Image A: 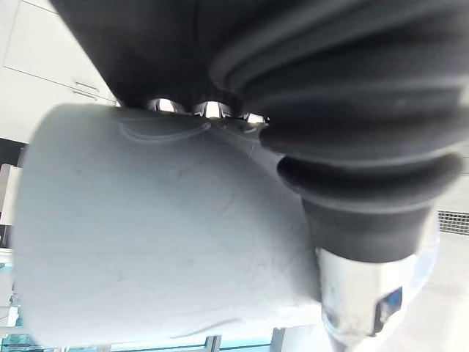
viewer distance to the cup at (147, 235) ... 7.3 centimeters
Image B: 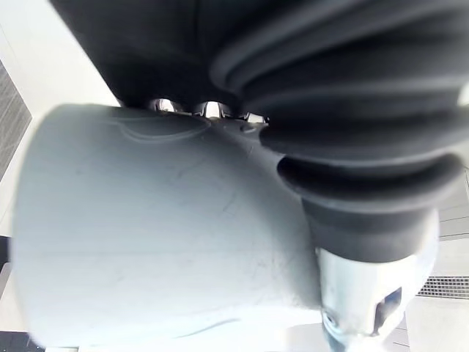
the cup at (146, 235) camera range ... 7.1 centimeters
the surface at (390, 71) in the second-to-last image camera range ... 4.0 centimeters
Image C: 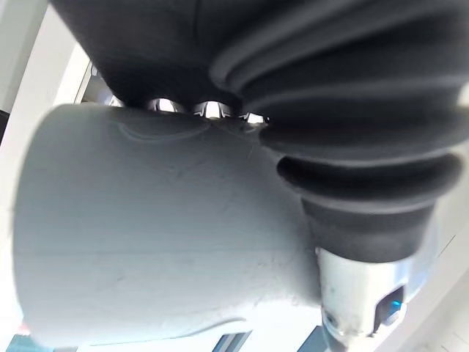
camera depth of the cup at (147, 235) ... 7.1 centimeters
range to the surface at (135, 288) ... 7.1 centimeters
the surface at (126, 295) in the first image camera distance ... 7.1 centimeters
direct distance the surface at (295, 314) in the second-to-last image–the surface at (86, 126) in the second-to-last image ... 10.4 centimeters
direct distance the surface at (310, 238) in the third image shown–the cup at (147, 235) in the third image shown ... 5.8 centimeters
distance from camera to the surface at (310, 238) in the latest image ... 8.3 centimeters
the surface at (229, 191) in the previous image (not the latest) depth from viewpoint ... 7.9 centimeters
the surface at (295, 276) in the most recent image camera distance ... 8.3 centimeters
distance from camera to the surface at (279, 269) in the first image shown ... 8.3 centimeters
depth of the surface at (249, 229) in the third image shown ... 7.8 centimeters
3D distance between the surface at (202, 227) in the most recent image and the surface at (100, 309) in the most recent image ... 4.1 centimeters
